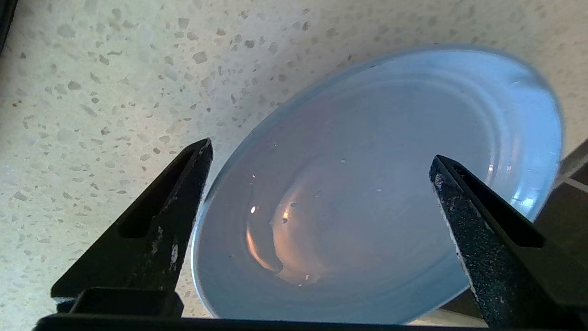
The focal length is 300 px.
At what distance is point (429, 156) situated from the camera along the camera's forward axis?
0.567 ft

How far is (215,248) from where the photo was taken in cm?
14.7

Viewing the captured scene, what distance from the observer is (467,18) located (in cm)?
13.4

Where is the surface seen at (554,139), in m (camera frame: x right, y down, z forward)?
(0.152, -0.017, 0.174)

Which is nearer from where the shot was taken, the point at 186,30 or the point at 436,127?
the point at 186,30

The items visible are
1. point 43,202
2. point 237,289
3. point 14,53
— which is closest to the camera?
point 14,53

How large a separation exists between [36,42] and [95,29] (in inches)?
0.73

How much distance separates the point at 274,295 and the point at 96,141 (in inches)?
5.08

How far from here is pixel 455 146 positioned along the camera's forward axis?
0.572ft

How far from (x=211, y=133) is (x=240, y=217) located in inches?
1.82

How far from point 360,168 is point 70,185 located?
0.137 metres

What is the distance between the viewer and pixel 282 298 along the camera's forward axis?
0.610ft

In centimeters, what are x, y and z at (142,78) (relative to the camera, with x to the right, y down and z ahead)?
(-5.7, -3.3, 11.0)

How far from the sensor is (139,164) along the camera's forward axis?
0.128 meters

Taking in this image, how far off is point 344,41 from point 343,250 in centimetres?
12.5

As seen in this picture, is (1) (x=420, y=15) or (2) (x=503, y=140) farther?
(2) (x=503, y=140)

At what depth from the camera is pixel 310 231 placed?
174 millimetres

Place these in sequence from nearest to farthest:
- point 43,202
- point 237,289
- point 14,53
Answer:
point 14,53 < point 43,202 < point 237,289

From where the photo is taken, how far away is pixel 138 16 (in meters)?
0.098

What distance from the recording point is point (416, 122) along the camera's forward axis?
15.7 cm

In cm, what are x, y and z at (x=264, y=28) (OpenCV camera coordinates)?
(-1.2, -5.3, 11.2)

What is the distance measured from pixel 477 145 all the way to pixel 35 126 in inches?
8.54
